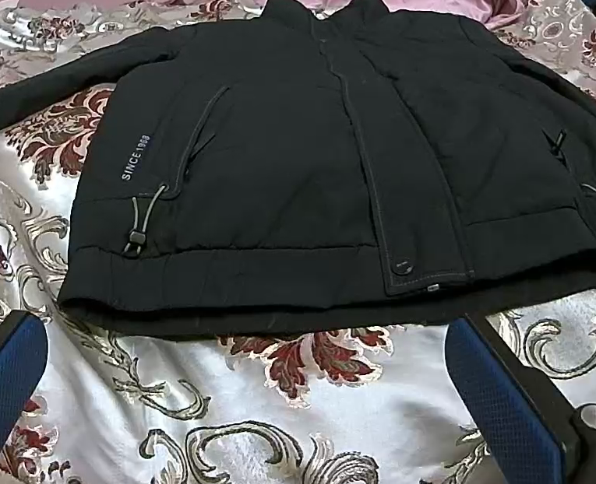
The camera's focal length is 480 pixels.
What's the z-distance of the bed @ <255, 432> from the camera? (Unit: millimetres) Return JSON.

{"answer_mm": 233}

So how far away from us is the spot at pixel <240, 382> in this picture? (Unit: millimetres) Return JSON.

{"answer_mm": 254}

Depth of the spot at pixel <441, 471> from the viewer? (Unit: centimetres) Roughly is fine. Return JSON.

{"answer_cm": 22}

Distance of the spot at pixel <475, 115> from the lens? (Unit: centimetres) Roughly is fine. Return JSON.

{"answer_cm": 37}

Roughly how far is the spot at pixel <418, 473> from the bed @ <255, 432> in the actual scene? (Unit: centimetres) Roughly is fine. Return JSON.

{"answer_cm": 9}

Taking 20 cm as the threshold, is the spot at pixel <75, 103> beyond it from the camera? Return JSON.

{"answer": true}

